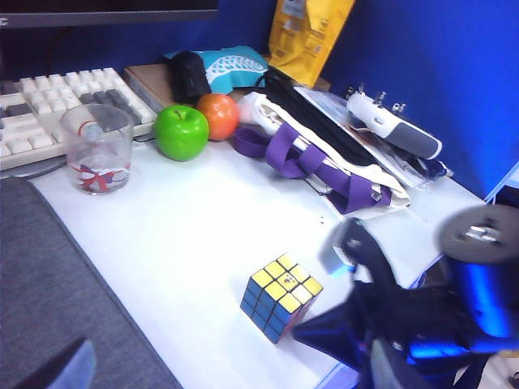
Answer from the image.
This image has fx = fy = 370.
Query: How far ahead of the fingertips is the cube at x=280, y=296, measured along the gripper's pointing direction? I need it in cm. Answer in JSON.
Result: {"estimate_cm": 20.3}
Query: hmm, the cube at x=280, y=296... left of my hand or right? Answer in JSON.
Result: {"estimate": "right"}
